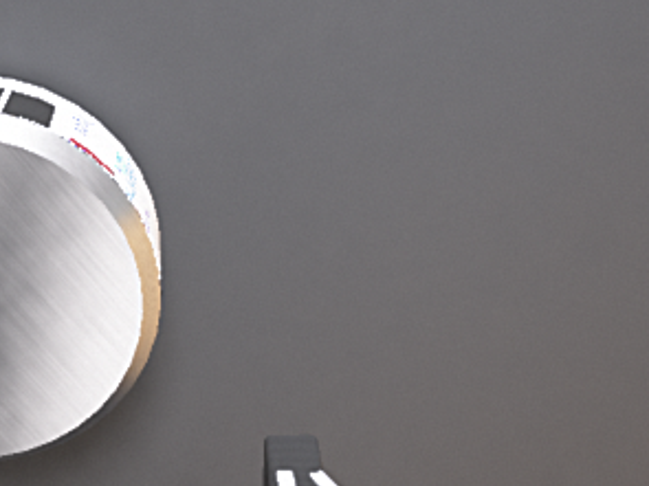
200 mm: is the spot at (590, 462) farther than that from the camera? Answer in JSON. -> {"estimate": true}
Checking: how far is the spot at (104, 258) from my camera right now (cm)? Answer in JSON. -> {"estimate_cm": 20.6}
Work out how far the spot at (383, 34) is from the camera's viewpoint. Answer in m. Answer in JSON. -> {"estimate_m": 0.233}
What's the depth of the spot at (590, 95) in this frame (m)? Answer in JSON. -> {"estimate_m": 0.247}
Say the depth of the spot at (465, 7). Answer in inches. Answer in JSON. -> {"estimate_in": 9.2}
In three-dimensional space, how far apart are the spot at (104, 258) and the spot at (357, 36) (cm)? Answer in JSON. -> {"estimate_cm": 7.8}
